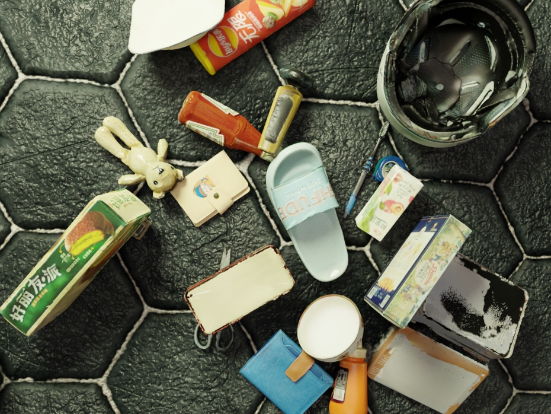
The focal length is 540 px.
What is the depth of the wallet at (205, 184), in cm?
92.0
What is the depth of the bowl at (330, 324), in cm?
91.9
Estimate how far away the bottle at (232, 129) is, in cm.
90.7
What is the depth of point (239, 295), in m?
0.85
